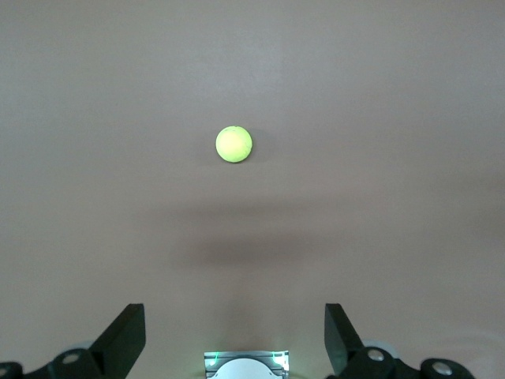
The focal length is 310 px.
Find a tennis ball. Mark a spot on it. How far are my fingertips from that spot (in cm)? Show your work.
Where the fingertips would meet: pixel (235, 308), depth ≈ 16.4 cm
Tennis ball: pixel (233, 142), depth ≈ 53.9 cm
Forward = object depth - fingertip depth = 53.9 - 16.4 = 37.5 cm
Right of the fingertips ≈ -2.7 cm
Down from the fingertips ≈ -15.1 cm
Distance = √(forward² + right² + down²) = √(37.5² + (-2.7)² + (-15.1)²) = 40.5 cm
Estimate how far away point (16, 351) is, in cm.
69.4
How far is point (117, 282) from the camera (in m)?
0.657
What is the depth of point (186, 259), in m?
0.647
